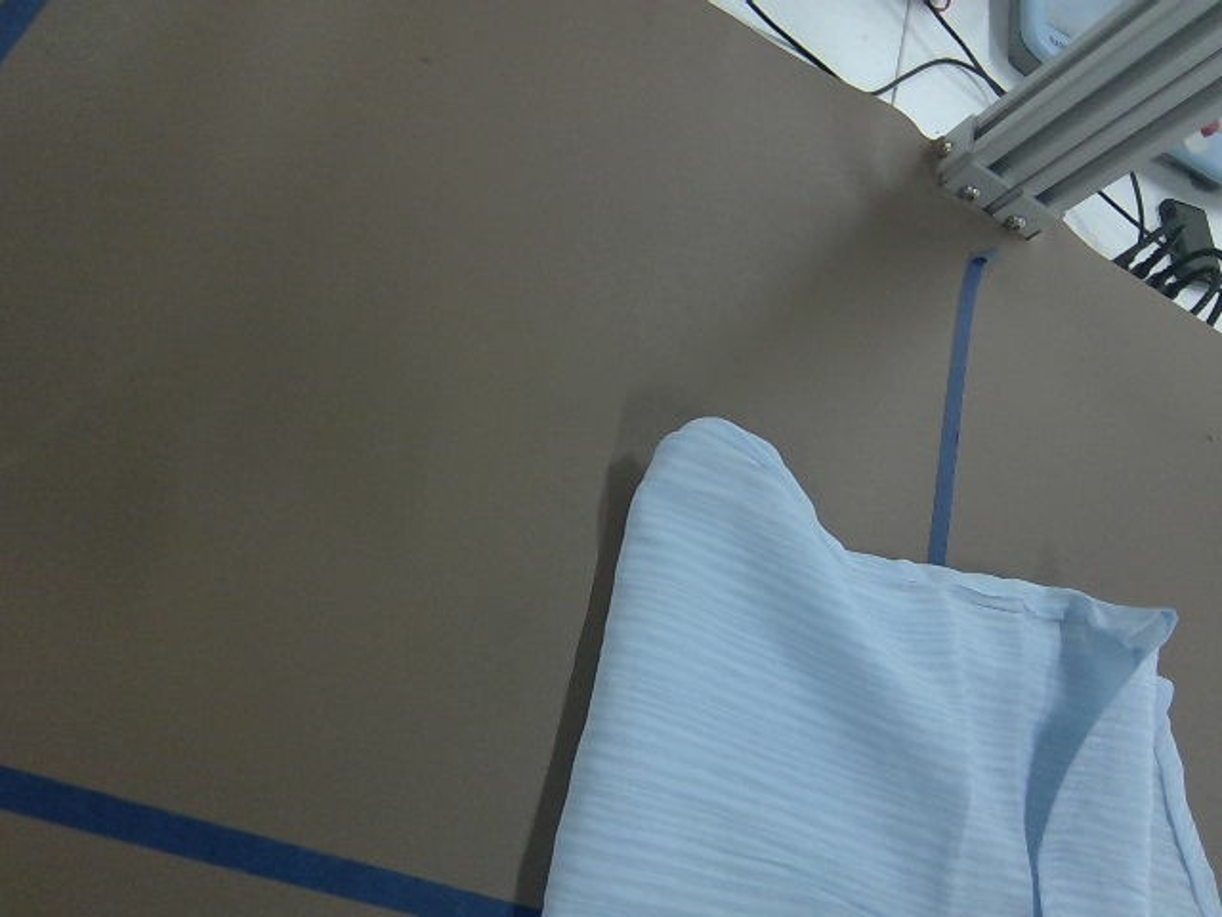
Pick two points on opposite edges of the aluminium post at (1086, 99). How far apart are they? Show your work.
Physical size ≈ 6.3 cm
Edges: (1059, 57), (1131, 170)
Apparent size = sqrt((1131 - 1059)^2 + (170 - 57)^2) = 134 px
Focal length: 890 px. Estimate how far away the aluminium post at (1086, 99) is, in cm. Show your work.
Depth = focal length * physical size / apparent size = 890 * 6.3 / 134 = 41.8 cm
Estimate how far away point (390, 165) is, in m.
0.330
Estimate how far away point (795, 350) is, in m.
0.387
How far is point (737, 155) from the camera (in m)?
0.406
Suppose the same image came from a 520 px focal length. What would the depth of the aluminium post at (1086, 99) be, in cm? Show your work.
Depth = focal length * physical size / apparent size = 520 * 6.3 / 134 = 24.4 cm
